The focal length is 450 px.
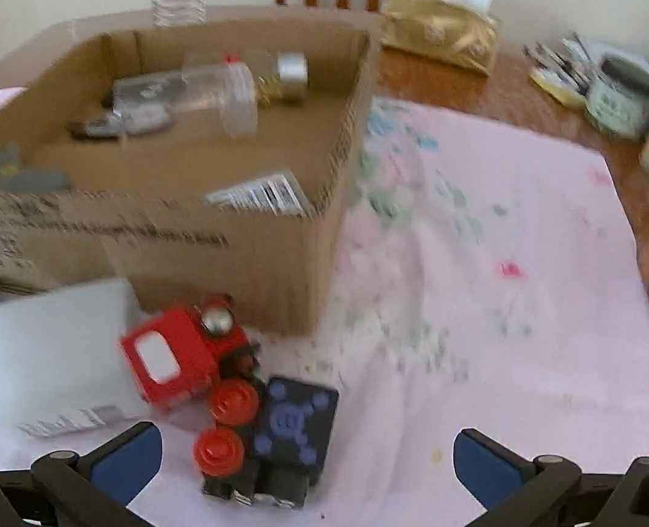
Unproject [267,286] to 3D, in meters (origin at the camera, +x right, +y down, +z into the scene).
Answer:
(-0.023, 0.010, 0.186)

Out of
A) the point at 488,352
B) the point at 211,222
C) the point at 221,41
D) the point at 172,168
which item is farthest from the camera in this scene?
the point at 221,41

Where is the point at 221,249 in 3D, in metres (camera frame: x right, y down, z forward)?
(-0.040, -0.006, 0.174)

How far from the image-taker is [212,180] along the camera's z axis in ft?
0.907

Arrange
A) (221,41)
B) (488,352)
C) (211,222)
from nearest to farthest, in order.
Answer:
(211,222)
(488,352)
(221,41)

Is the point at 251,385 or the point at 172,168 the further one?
the point at 172,168

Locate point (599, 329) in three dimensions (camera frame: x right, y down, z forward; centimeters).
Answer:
(16.1, 3.3, 22.9)

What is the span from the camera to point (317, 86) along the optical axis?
36.4 cm

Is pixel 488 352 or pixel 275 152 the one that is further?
pixel 275 152

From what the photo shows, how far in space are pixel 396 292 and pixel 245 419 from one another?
4.38 inches

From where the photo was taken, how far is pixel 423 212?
11.16 inches

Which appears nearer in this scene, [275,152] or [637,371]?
[637,371]

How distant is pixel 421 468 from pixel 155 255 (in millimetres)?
144

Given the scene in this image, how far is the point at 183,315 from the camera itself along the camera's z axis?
6.32 inches

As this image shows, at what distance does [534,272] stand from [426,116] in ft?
0.581

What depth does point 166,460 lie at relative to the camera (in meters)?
0.171

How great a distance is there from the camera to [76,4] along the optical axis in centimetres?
116.3

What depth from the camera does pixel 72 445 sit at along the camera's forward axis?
170mm

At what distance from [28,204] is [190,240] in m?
0.081

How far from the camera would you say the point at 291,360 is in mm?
207

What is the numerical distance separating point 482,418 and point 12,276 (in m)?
0.259

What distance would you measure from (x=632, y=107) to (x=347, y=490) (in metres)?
0.442

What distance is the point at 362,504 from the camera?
164 mm
